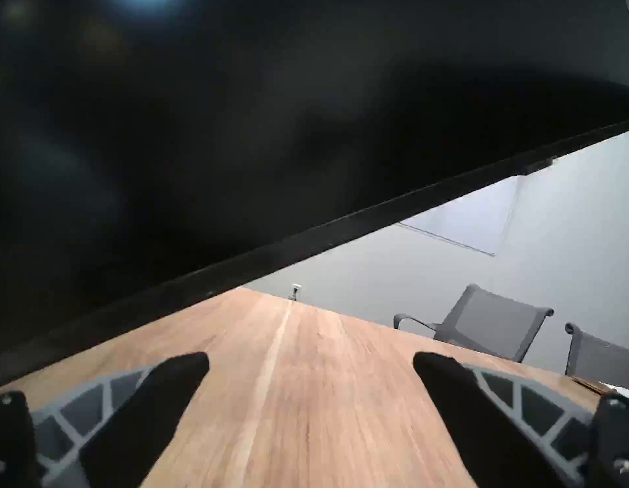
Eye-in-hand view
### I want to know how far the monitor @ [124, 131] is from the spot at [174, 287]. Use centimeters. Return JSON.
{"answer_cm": 6.5}

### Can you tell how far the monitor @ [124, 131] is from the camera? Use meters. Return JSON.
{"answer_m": 0.116}

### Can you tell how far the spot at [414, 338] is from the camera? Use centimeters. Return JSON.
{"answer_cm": 65.5}

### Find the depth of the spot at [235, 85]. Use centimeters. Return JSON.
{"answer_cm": 13.3}

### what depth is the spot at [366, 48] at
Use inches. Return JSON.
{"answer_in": 6.2}

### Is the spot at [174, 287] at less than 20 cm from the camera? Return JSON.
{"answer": true}

